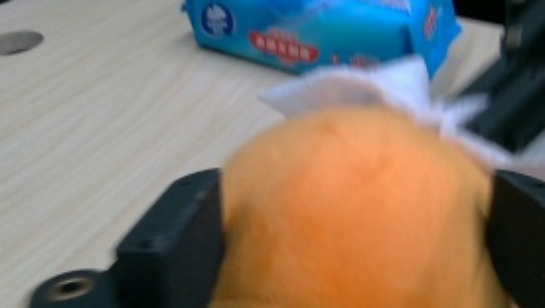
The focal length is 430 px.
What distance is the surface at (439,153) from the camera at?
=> roughly 9.9 centimeters
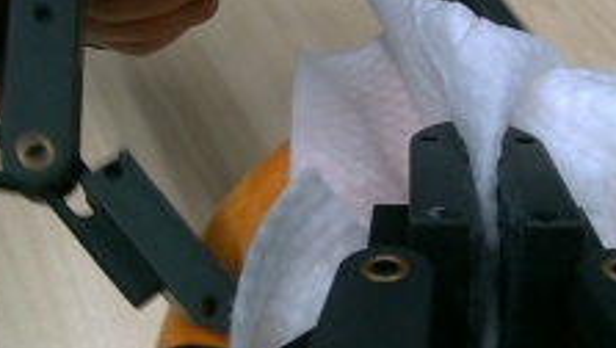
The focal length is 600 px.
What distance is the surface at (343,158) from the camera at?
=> roughly 11.5 centimeters
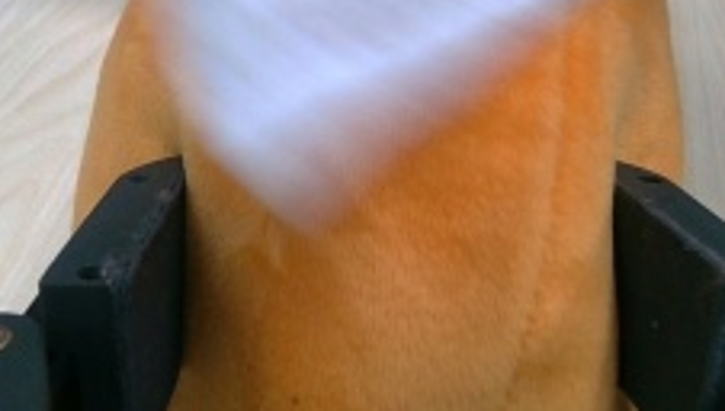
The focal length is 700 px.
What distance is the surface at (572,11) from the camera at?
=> roughly 8.6 centimeters
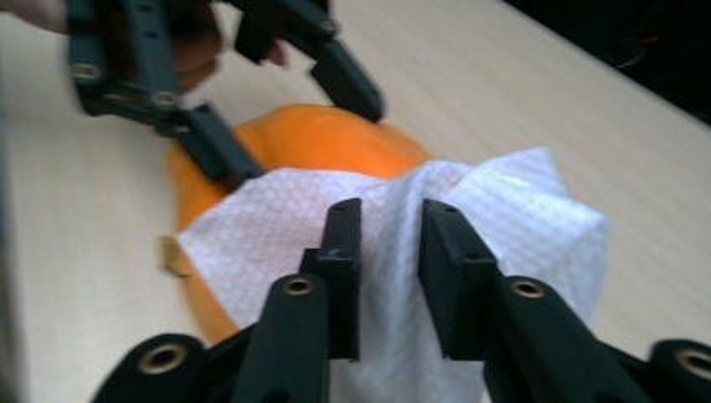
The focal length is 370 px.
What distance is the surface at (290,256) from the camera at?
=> roughly 10.1 centimeters
